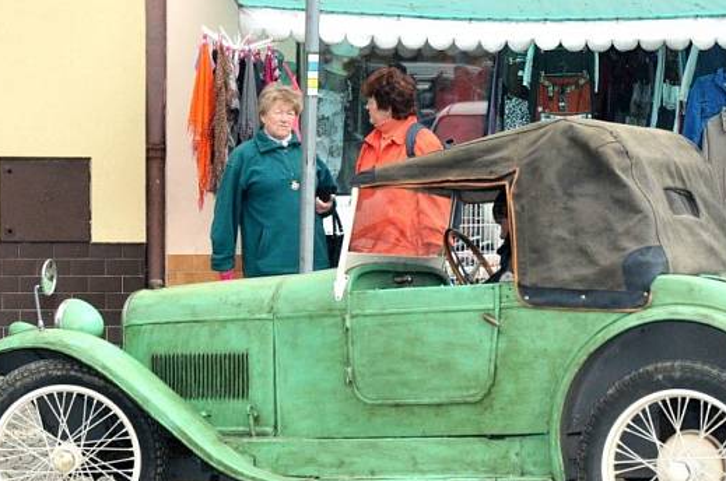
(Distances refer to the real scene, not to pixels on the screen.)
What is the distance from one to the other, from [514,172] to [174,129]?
24.2 feet

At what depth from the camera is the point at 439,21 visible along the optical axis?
12.4m

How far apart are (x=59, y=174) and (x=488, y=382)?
7.81 meters

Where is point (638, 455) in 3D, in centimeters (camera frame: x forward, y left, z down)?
(663, -97, 75)

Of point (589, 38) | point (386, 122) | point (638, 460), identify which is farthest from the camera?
point (589, 38)

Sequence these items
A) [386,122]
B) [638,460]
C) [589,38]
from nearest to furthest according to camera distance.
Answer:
[638,460] → [386,122] → [589,38]

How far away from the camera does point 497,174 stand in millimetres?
6982

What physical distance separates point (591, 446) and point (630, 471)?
17cm

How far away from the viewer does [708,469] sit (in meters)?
6.52

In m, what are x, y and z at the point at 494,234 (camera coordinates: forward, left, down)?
(8.40, -0.58, -0.03)

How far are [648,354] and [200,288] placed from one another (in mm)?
1843

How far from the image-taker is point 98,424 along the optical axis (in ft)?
23.5

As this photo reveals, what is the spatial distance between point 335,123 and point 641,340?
25.4 feet

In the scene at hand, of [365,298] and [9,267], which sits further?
[9,267]

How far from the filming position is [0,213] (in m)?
14.0

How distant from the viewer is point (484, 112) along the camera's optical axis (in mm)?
14212

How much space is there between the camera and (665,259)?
22.0ft

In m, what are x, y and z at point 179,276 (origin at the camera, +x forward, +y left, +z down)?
(14.05, 1.35, 0.26)

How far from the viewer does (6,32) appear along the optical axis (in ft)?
45.9

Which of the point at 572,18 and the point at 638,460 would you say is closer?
the point at 638,460

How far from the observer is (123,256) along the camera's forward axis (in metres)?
14.1

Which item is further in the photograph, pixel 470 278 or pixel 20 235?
pixel 20 235

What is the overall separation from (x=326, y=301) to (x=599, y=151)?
45.2 inches
